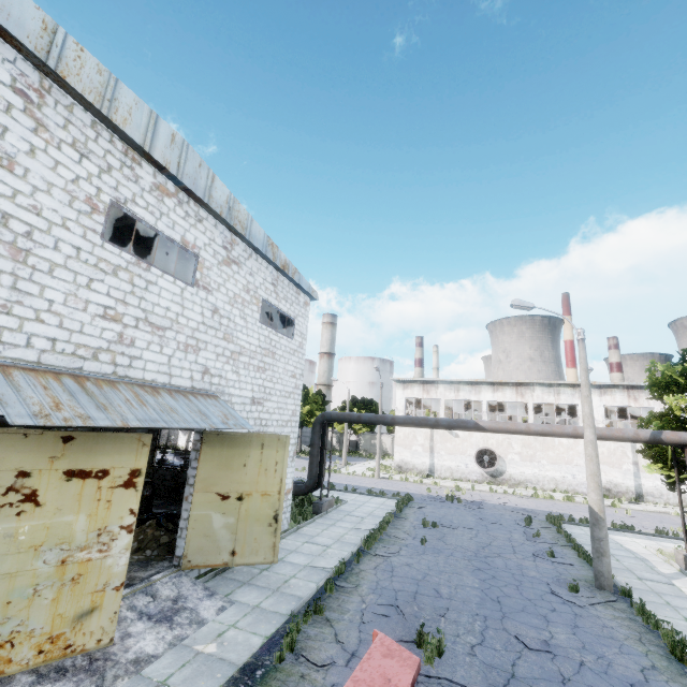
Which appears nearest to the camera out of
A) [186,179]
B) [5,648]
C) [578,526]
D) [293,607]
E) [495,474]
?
[5,648]

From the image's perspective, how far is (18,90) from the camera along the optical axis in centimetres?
637

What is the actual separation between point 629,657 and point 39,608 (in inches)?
482

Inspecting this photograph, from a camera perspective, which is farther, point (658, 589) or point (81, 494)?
point (658, 589)

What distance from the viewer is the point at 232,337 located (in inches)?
474

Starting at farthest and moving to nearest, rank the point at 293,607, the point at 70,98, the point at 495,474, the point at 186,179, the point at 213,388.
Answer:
the point at 495,474 → the point at 213,388 → the point at 186,179 → the point at 293,607 → the point at 70,98

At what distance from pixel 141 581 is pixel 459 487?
24.7m

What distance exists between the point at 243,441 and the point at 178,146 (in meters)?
8.80

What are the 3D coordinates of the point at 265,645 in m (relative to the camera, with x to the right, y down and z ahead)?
(-1.67, 6.50, 7.39)

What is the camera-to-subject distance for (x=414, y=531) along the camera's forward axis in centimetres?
1605

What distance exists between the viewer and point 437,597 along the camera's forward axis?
10.1 metres

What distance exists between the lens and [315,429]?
1930cm

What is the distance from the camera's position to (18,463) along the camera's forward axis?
596cm

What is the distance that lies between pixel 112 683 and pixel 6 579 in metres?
2.59

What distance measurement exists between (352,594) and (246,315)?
9602 mm

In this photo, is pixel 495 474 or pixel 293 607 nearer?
pixel 293 607

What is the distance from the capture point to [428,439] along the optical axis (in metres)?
35.5

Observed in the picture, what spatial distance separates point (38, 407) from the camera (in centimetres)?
554

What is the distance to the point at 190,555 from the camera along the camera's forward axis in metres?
9.86

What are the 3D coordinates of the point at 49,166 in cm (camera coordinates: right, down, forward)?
(-584, -351, 683)

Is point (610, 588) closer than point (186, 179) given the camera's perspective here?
No

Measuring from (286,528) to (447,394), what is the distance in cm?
2475

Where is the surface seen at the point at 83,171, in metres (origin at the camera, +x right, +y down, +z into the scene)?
(-5.62, -3.72, 7.42)
